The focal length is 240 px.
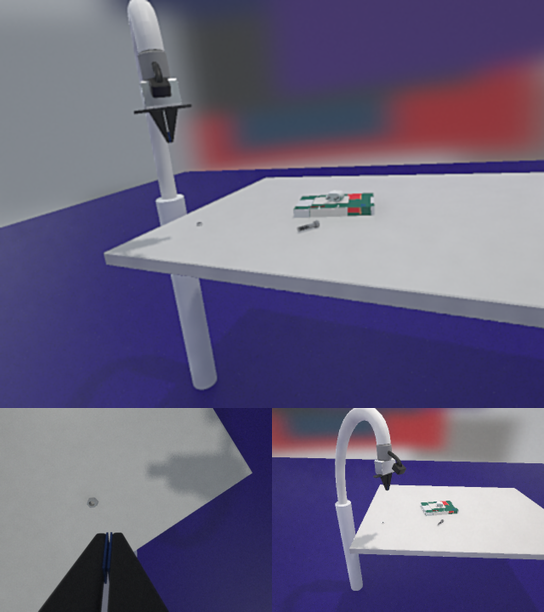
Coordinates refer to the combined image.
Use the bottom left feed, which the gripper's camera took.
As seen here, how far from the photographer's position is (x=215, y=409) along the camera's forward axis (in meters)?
0.949

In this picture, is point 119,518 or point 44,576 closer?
point 119,518

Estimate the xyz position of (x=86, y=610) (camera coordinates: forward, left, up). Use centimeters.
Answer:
(7.3, 1.5, -3.1)

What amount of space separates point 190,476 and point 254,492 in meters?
0.937

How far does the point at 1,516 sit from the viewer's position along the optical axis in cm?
35.6

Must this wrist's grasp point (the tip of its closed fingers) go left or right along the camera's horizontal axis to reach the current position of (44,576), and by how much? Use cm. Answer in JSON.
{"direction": "left", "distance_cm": 14.7}

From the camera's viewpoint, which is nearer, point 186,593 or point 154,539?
point 154,539

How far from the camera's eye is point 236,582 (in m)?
1.422

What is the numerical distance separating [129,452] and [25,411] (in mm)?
133

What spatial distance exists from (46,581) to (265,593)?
57.67 inches

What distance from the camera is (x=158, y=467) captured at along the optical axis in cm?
32.5

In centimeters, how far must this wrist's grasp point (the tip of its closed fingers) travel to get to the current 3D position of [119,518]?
24.9

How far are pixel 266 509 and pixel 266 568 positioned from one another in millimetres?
401

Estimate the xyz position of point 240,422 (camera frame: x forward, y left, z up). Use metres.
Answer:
(0.978, -0.424, 0.353)

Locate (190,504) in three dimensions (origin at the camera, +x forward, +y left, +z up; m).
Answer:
(0.354, -0.080, 0.007)

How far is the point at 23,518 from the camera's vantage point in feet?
1.178

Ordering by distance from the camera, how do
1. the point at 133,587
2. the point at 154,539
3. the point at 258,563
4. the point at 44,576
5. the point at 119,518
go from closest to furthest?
the point at 133,587 → the point at 119,518 → the point at 44,576 → the point at 154,539 → the point at 258,563

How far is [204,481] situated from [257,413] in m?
0.813

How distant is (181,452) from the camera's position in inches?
12.42

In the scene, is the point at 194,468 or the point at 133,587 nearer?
the point at 133,587

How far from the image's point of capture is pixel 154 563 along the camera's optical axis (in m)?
1.333

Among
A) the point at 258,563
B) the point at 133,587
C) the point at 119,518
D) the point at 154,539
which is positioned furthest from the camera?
the point at 258,563

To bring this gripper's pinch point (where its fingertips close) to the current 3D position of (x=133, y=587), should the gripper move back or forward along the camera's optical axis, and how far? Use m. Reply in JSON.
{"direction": "back", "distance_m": 0.033}

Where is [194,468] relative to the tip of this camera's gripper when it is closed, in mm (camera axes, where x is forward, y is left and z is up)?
(213, -92, 70)

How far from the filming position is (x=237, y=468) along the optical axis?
328 millimetres

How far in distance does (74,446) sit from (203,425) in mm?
163

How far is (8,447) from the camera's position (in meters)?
0.307
